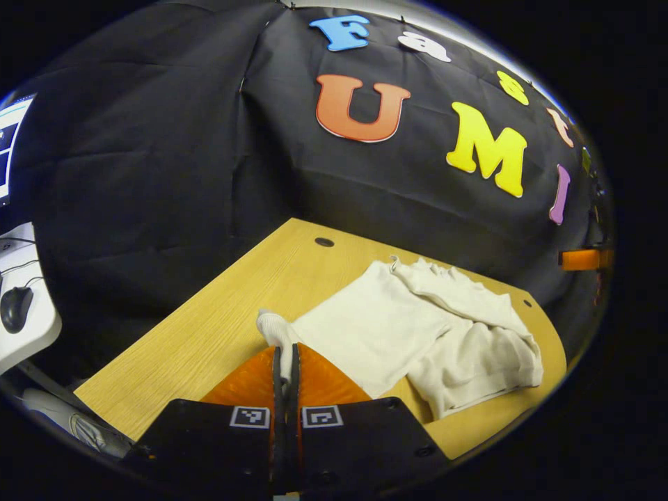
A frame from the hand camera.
Input: The spot at pixel x=293, y=100 and the spot at pixel x=168, y=110: which is further from the camera?
Output: the spot at pixel x=293, y=100
Input: Need the closer of the spot at pixel x=188, y=173 and the spot at pixel x=456, y=232 to the camera.
Output: the spot at pixel x=188, y=173
Input: how far apart the spot at pixel x=168, y=110 and the spot at pixel x=182, y=162
No need to be exact.
Output: 198 mm
Input: Can you measure the spot at pixel x=188, y=173 to the spot at pixel x=361, y=195? No need to be exact.
Output: 533 mm
Input: Quick one: the spot at pixel x=399, y=378 or the spot at pixel x=361, y=195, which is farther out from the camera?
Output: the spot at pixel x=361, y=195
Input: Estimate the distance that separates the spot at pixel x=399, y=378 and the spot at pixel x=293, y=100. No need to be exact.
Output: 805 mm
Input: What depth would a depth sensor at the camera report for the spot at pixel x=182, y=162? No need to be exact.
Output: 487 mm
